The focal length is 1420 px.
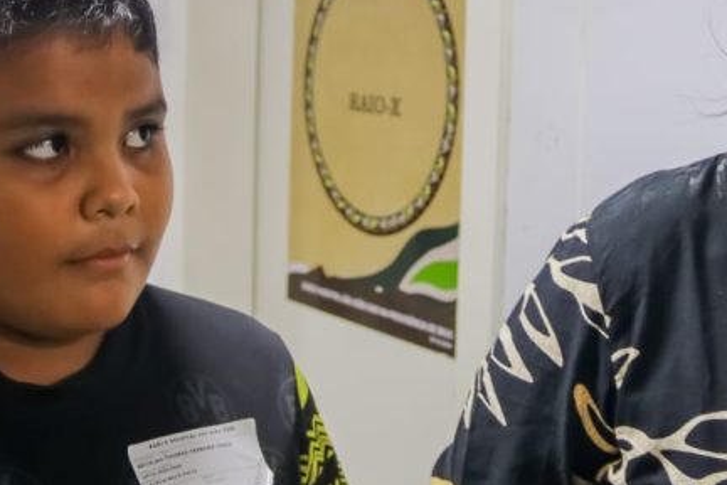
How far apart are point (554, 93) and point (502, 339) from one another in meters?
0.91

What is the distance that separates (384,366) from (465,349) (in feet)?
1.52

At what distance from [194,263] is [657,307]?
210cm

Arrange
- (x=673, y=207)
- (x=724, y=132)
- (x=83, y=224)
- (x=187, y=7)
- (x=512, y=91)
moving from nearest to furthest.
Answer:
(x=83, y=224) < (x=673, y=207) < (x=724, y=132) < (x=512, y=91) < (x=187, y=7)

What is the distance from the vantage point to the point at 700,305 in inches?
46.8

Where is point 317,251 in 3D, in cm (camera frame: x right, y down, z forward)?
(-10, 2, 306)

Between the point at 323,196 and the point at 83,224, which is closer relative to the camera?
the point at 83,224

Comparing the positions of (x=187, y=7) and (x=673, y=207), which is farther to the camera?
(x=187, y=7)

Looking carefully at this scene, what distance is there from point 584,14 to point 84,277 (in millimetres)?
1233

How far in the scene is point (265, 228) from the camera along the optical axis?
129 inches

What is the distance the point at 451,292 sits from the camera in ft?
8.50

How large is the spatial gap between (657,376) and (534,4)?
111 centimetres

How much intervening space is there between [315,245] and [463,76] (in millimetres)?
670

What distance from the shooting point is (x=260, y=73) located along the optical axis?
3256 millimetres

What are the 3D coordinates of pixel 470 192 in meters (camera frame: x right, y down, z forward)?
(0.18, -0.08, 2.33)

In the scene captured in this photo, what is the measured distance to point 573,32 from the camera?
212cm

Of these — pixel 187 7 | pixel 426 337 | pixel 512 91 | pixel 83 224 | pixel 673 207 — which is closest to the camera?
pixel 83 224

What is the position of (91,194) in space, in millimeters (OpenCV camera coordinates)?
(-189, -34, 1023)

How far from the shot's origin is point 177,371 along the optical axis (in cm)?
114

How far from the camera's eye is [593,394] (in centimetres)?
125

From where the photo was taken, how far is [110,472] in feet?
3.58

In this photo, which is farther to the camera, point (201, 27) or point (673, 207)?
point (201, 27)

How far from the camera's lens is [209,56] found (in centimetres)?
320
